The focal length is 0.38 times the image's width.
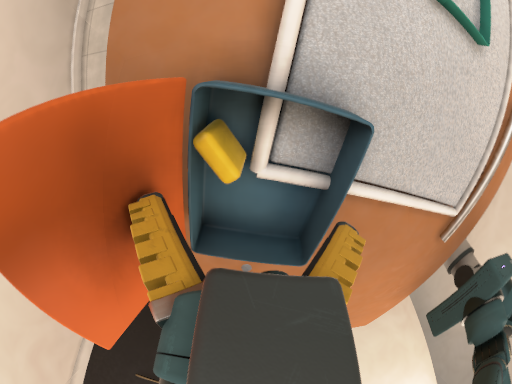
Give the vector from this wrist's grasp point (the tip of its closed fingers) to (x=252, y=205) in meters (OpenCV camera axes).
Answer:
(0.000, -0.006, 0.102)

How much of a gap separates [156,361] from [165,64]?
210 millimetres

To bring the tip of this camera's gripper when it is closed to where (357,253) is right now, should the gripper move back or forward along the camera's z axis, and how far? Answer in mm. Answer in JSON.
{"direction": "back", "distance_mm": 25}

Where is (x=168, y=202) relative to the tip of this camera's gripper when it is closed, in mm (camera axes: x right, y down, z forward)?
(-66, -14, 17)

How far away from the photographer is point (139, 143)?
0.10m

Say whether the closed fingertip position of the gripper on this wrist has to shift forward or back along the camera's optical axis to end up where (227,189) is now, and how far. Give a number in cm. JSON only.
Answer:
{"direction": "forward", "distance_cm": 9.0}

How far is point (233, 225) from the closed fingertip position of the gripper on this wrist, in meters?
0.13

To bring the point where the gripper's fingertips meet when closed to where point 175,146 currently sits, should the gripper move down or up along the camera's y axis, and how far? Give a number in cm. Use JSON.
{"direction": "up", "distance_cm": 5.5}

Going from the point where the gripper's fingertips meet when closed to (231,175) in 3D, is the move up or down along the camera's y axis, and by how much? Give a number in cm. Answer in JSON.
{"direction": "up", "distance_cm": 3.5}

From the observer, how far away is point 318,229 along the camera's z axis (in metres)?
0.20

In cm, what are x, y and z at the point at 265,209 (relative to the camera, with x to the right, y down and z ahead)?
(1.1, 2.1, 23.4)

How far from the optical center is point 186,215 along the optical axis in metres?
0.25

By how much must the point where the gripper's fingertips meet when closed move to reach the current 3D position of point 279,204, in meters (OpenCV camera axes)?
(0.032, -0.007, 0.101)

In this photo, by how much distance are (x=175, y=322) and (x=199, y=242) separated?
0.590ft

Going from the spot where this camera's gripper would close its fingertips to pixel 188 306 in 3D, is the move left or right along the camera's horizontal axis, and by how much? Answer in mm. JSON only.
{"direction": "left", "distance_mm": 18}

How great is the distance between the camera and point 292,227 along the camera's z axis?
250mm

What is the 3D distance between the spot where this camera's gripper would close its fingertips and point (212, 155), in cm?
5.9

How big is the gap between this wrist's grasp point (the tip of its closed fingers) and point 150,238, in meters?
0.07

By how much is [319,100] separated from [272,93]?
0.198 feet

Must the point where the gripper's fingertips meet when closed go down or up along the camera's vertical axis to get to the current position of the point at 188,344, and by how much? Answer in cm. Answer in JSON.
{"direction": "down", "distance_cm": 2.2}
